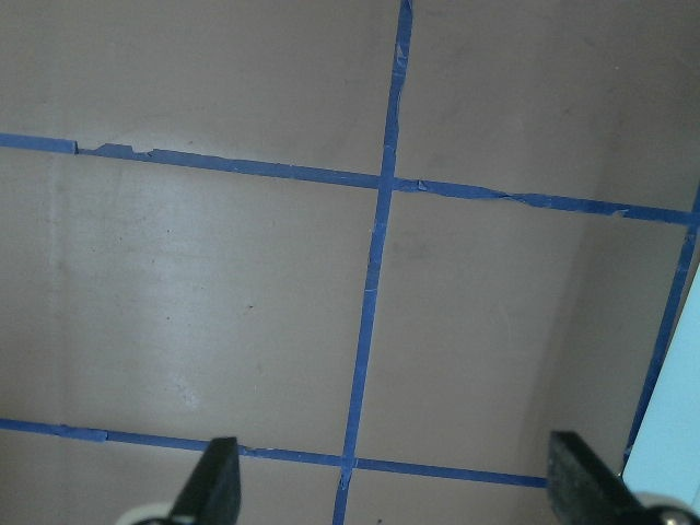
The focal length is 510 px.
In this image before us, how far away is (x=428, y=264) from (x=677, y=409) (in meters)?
0.22

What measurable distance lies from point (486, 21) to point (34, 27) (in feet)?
1.05

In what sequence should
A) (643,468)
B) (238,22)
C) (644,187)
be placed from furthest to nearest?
(643,468), (644,187), (238,22)

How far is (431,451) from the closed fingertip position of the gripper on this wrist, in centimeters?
29.5

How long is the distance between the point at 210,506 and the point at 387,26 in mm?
329

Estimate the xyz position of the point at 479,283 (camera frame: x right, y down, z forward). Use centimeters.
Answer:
(9.6, 1.9, 39.6)

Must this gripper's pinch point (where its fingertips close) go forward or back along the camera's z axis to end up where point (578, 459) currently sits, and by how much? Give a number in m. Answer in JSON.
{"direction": "back", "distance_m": 0.033}

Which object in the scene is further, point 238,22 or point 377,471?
point 377,471

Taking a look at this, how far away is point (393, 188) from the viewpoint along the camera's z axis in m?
0.38

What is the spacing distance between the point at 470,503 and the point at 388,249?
0.785ft

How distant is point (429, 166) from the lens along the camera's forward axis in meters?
0.38

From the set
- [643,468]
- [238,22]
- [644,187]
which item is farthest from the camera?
[643,468]

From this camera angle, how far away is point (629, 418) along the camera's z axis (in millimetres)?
421

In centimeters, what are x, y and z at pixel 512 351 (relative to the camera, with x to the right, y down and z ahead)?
(12.6, 7.5, 40.9)

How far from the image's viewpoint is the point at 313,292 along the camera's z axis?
1.311 feet

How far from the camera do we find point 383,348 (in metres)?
0.41

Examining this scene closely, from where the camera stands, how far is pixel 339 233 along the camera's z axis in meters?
0.39

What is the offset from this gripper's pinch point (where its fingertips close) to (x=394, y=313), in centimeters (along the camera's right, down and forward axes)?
(1.9, -1.7, 24.3)

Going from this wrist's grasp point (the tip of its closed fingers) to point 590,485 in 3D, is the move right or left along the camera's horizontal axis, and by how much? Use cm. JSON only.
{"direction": "right", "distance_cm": 4.4}

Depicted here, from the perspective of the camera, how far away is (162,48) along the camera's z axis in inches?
14.13

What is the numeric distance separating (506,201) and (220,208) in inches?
8.55

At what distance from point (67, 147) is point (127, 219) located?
6.7 centimetres

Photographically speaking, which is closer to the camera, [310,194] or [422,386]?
[310,194]

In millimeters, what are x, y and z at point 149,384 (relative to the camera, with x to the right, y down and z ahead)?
(-172, 104, 420)

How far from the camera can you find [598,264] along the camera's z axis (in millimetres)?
392

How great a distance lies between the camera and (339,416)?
0.42 meters

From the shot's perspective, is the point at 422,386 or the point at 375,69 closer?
the point at 375,69
